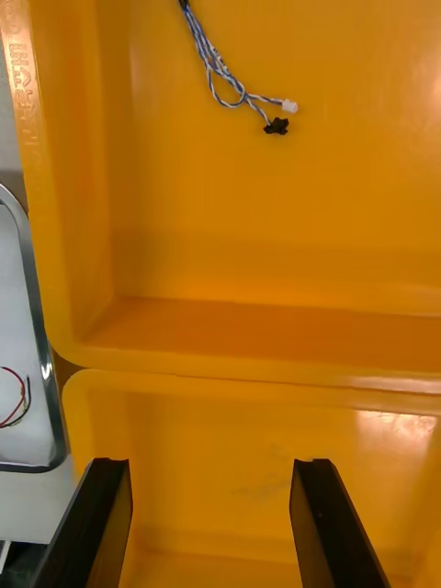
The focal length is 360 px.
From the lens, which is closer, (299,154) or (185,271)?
(299,154)

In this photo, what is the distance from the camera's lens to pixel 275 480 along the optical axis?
1.105 ft

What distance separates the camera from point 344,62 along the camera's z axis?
0.663 ft

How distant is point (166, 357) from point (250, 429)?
5.58 inches

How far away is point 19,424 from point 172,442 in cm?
13.8

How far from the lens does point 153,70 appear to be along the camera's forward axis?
0.211 m

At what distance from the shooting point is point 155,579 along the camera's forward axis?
371mm

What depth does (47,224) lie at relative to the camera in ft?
0.611

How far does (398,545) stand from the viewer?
1.186 feet

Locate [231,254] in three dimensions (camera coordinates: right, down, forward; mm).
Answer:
(13, -27, 252)

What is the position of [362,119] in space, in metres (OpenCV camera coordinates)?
(0.089, -0.103, 0.213)

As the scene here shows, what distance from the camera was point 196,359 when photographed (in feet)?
0.704

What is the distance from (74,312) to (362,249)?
0.189 meters

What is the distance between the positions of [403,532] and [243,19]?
17.76 inches

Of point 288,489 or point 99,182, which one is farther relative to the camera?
point 288,489

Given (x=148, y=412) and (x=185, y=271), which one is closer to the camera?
(x=185, y=271)

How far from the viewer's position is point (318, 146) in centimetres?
22.1

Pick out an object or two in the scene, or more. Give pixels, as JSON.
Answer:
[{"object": "metal tray", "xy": [38, 312]}]
